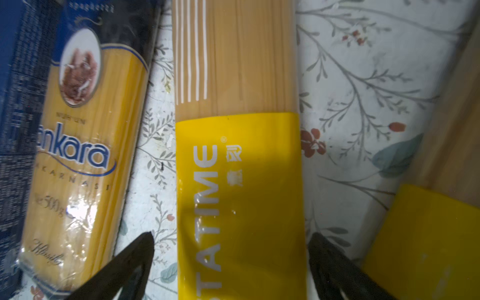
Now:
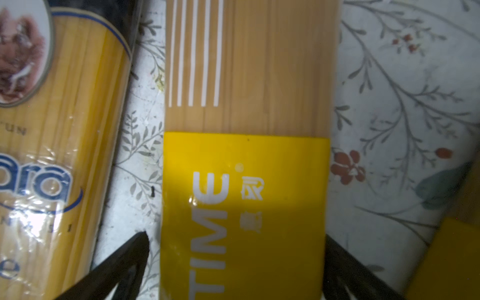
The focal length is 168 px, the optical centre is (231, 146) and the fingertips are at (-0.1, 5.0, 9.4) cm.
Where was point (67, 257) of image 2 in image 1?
[105, 209]
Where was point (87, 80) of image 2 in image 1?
[120, 87]
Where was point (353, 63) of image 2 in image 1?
[310, 58]
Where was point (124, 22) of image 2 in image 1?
[144, 48]
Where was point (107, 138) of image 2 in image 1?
[132, 127]
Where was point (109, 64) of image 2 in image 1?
[134, 76]
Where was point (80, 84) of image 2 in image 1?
[116, 90]
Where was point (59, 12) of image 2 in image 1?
[105, 47]
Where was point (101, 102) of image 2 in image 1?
[128, 102]
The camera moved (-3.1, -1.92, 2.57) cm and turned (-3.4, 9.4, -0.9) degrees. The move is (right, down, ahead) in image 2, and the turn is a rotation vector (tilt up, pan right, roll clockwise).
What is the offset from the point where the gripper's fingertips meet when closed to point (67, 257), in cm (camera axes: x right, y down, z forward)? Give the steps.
Match in image 1: (105, 209)
Lens distortion: small
Corrected for the turn = (105, 209) rotated by (3.4, -9.4, 0.9) degrees = (58, 204)
Disparity in y = 204 - 257 = -53 px
Pixels from centre = 204 - 146 = 58 px
Depth = (focal length · move down - pixels from centre · move ahead) / disparity = (168 · (-1.92) - 58 · 2.57) / (-53) = (-322.56 - 149.06) / (-53) = -471.62 / (-53) = 8.9 cm
Right of the camera ≈ -8.7 cm
Down from the camera ≈ 5.6 cm
From the fingertips = (right, down, depth) - fingertips = (-8.7, 5.6, 8.9) - (-0.1, 5.0, 9.4) = (-8.6, 0.6, -0.5) cm
Is that point where the fingertips would close? no
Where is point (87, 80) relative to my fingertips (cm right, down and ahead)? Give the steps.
Match in image 1: (120, 87)
Lens distortion: small, but non-square pixels can throw off triangulation
Depth by eye ≈ 8.1 cm
Right of the camera ≈ -7.0 cm
Down from the camera ≈ -3.0 cm
From the fingertips = (right, down, depth) - fingertips = (-7.0, -3.0, 8.1) - (-0.1, 5.0, 9.4) = (-6.9, -8.0, -1.3) cm
Is that point where the fingertips would close? no
